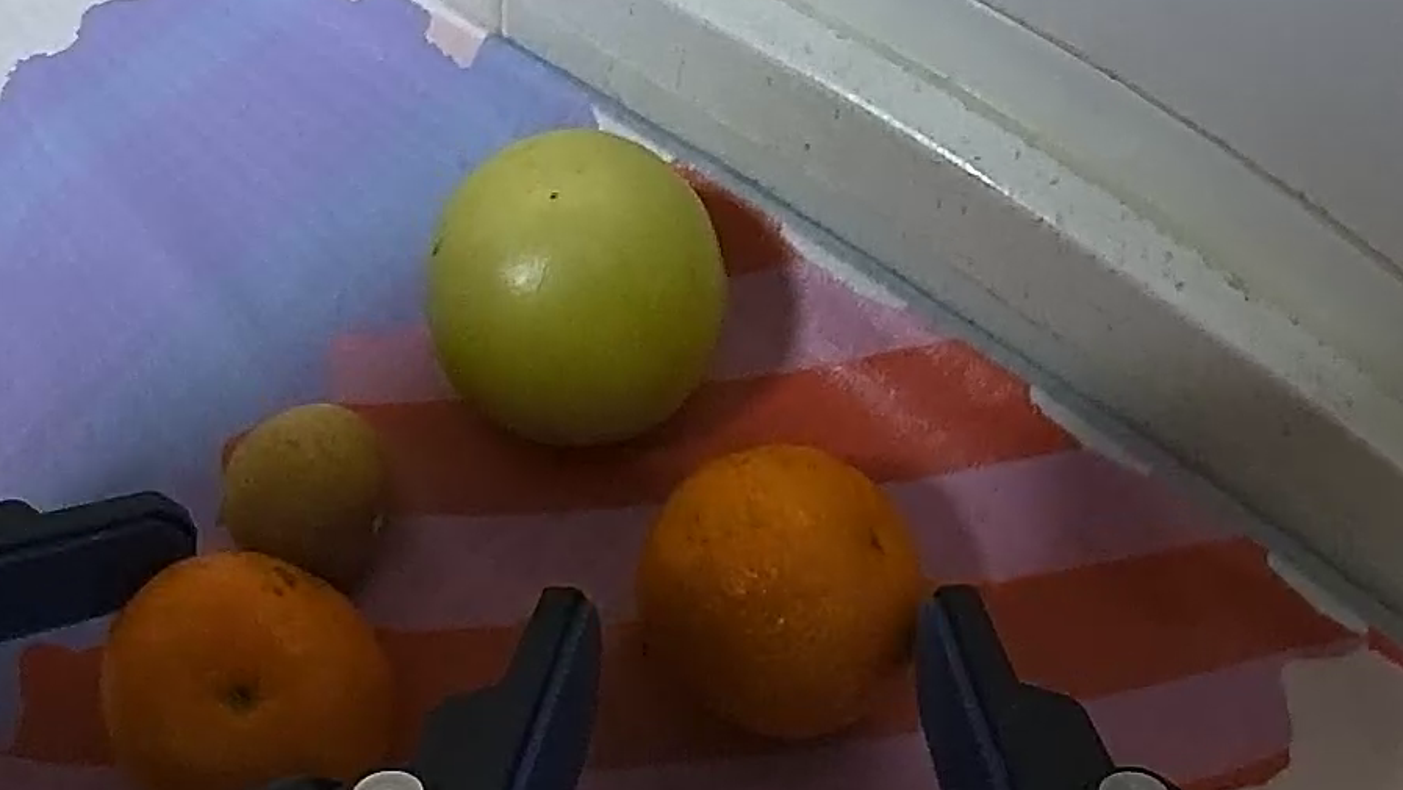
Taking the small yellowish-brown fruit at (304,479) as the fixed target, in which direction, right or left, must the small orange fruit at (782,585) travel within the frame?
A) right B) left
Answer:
B
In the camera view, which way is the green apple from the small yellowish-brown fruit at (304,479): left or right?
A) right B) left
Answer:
A
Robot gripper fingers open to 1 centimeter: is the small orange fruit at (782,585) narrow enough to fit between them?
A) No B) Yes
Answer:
A
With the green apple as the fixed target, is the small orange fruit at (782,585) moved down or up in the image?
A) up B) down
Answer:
A
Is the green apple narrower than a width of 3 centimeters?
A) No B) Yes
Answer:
A
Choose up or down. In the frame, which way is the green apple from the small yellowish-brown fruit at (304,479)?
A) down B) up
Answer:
B
